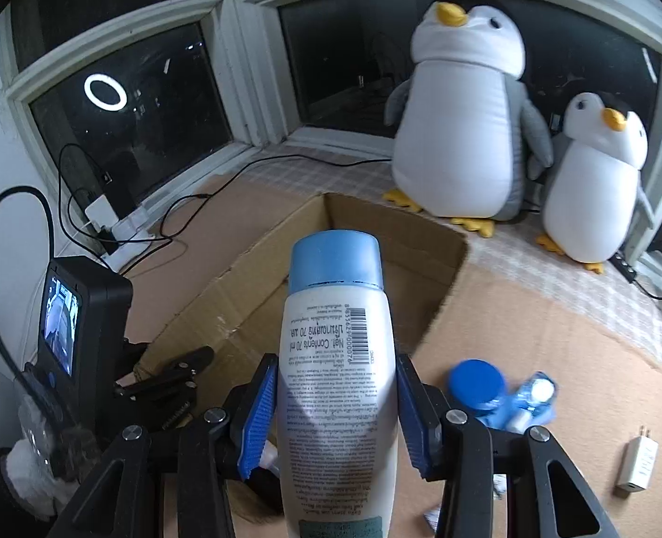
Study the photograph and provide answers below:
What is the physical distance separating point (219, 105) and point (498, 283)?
0.606m

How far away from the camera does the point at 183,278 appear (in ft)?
1.098

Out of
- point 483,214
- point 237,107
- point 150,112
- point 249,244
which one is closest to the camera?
point 483,214

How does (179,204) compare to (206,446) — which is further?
(179,204)

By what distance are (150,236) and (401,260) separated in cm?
39.4

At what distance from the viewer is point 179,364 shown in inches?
7.73

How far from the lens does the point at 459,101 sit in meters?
0.241

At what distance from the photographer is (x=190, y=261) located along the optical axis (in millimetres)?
355

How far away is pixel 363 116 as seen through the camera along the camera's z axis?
1.662ft

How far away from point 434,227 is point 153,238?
416mm

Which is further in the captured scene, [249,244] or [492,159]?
[249,244]

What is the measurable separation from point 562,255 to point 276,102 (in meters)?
0.572

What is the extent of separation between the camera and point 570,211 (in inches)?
9.21

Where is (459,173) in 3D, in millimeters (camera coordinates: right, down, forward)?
(139, -106, 280)

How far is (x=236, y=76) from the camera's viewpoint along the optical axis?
46.4cm

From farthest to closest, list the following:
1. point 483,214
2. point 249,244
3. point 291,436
1. point 249,244
2. point 483,214
3. point 291,436

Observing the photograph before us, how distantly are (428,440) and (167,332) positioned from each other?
0.213m

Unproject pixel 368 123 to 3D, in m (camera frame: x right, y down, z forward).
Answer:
(0.071, -0.280, 0.500)

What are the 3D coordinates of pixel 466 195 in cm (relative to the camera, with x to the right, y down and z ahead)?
(15.1, -8.5, 29.2)

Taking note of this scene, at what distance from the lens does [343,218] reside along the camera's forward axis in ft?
1.005

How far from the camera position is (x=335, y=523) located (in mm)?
68

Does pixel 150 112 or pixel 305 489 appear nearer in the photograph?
pixel 305 489

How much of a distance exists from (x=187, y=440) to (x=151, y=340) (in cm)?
27.5
